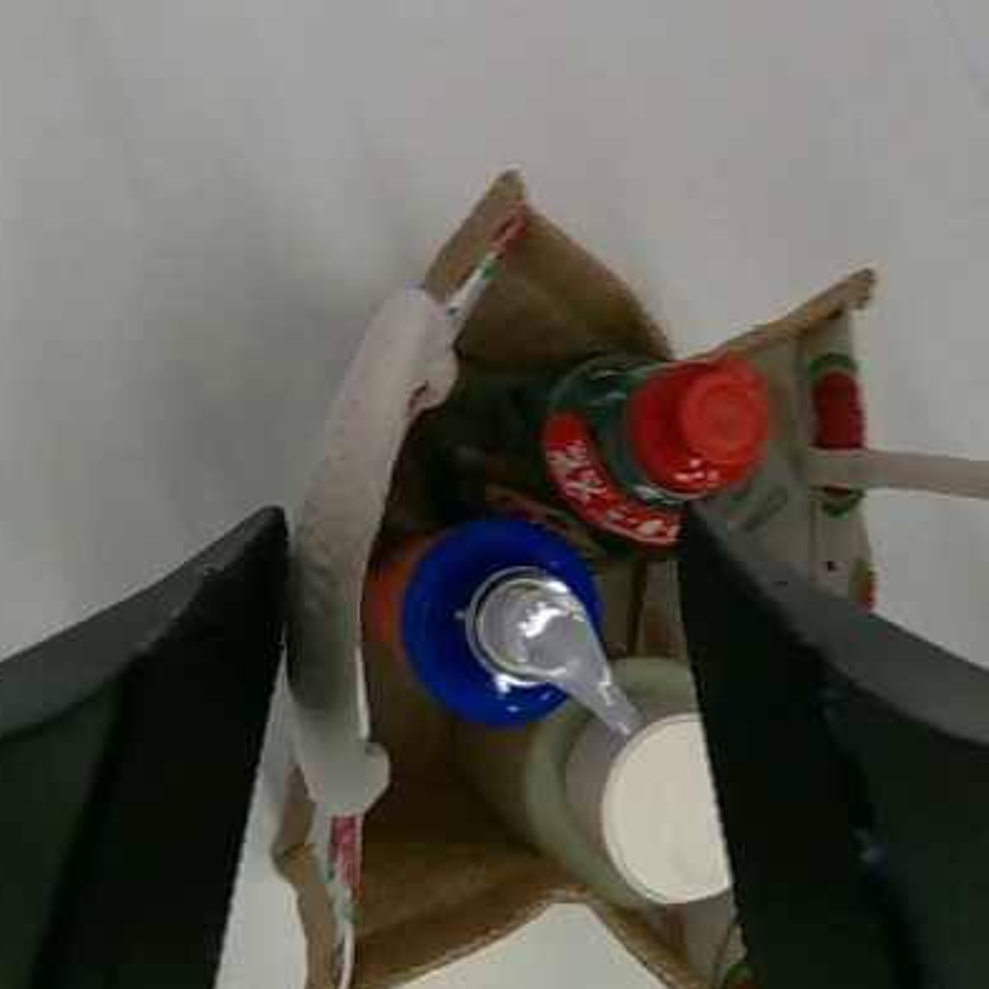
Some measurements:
1. How far past the fingertips, in the pointing direction, is the brown canvas bag at (524,288)?
1: 18.1 centimetres 2: 12.7 centimetres 3: 8.9 centimetres
2: 12.7 centimetres
2. Which way is the brown canvas bag at (524,288) from the gripper, left or right?
1: left 2: right
2: right
